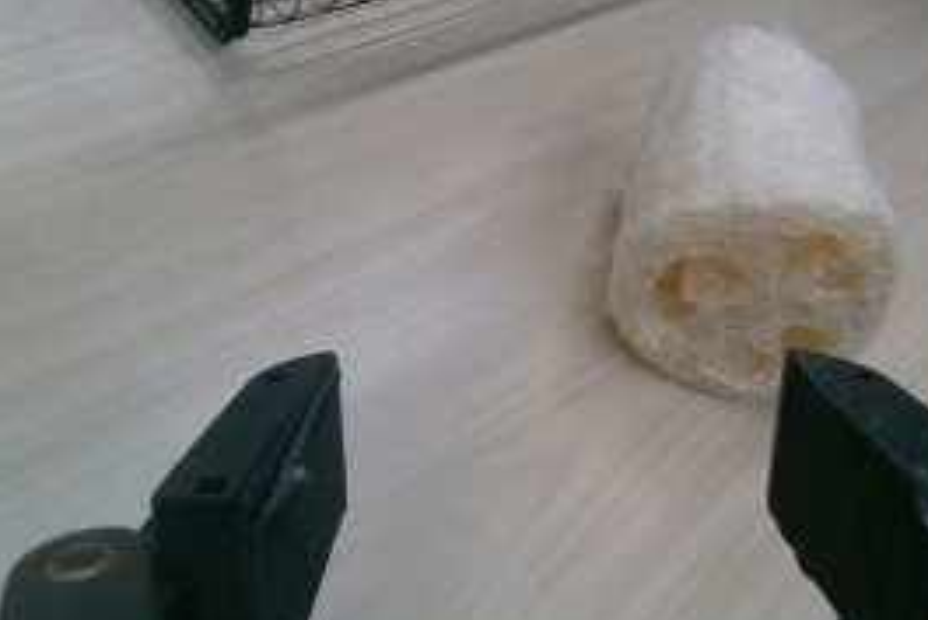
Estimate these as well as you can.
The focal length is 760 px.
How big is the loofah sponge @ (758, 243) along its longest side? 9.0 cm, roughly.
width check, the loofah sponge @ (758, 243) vs 4 cm: is it wider
Yes or no? yes
